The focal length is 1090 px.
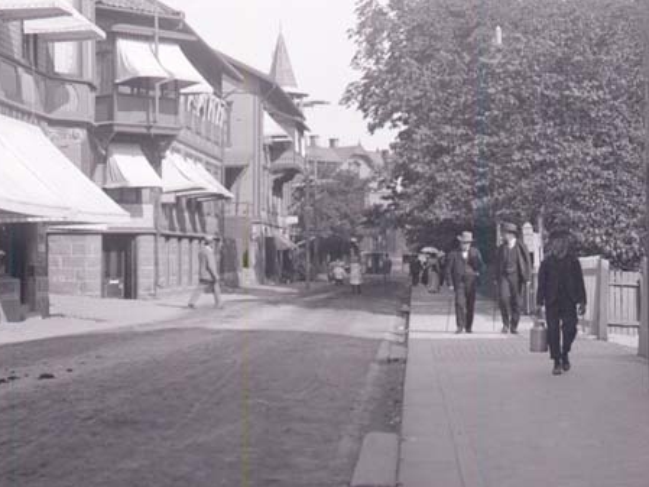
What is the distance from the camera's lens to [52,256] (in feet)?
106

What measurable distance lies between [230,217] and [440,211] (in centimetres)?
2296

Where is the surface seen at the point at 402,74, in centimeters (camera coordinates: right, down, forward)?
(251, -543, 3488)

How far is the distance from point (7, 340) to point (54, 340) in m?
0.81

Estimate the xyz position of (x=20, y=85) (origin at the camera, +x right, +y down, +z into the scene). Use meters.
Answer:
(-6.67, -3.46, 23.98)

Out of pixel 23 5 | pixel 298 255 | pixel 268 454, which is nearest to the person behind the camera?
pixel 268 454

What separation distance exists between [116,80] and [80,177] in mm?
10627

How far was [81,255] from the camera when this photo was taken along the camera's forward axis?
31989mm

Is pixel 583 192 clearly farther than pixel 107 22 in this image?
No

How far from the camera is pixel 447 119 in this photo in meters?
29.3

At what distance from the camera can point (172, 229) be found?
38.2m

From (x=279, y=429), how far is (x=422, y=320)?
14903 mm

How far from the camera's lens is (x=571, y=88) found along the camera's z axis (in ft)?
76.8

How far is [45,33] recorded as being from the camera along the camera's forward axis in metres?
24.7

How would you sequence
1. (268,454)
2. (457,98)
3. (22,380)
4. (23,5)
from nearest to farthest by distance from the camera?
(268,454)
(22,380)
(23,5)
(457,98)

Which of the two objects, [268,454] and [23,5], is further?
[23,5]

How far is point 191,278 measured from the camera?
4153 cm

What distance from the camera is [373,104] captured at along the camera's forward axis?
119ft

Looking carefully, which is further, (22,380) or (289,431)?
(22,380)

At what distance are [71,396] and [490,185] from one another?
59.8ft

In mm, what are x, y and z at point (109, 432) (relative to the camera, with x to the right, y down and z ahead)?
(-1602, 1408, 8113)

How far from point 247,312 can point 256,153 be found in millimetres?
31342

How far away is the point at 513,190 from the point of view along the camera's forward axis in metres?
24.0
